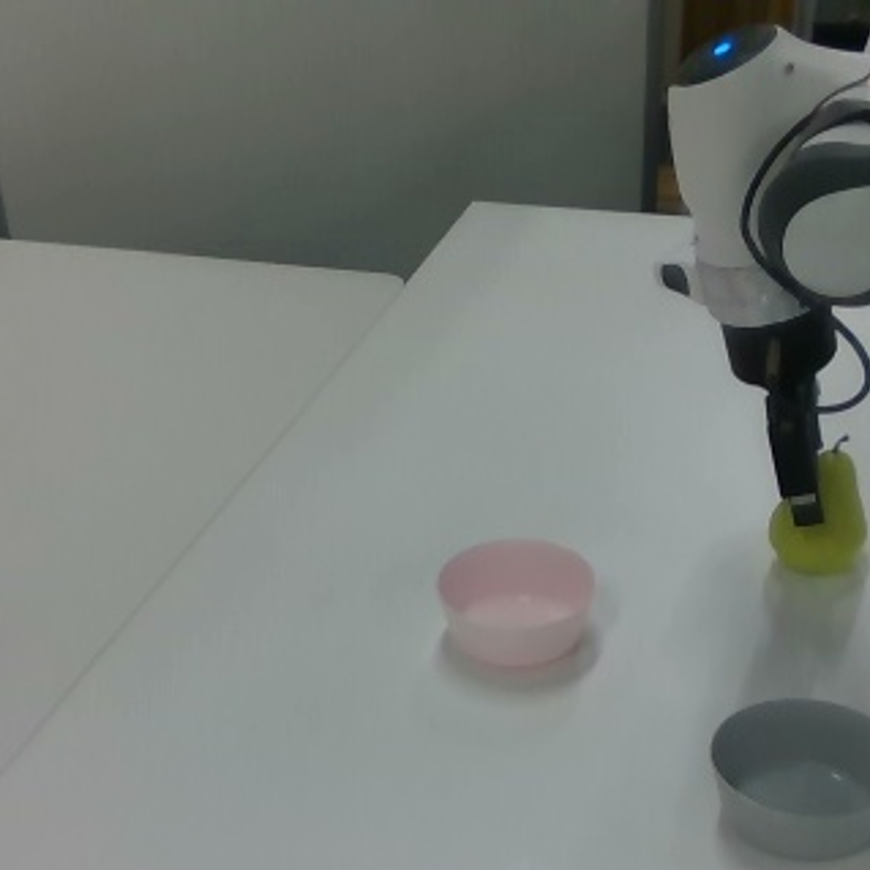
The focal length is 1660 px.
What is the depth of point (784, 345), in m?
1.135
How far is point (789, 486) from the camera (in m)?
1.172
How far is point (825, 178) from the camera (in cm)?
95.2
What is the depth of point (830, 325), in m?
1.148
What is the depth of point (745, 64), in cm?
101.6
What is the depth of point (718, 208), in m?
1.072
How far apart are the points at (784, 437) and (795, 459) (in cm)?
1.8
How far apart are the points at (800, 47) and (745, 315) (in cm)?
17.3
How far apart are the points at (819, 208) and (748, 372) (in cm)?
21.5
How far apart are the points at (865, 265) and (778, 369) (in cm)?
18.6
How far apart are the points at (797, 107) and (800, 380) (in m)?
0.195
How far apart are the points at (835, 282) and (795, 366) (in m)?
0.171
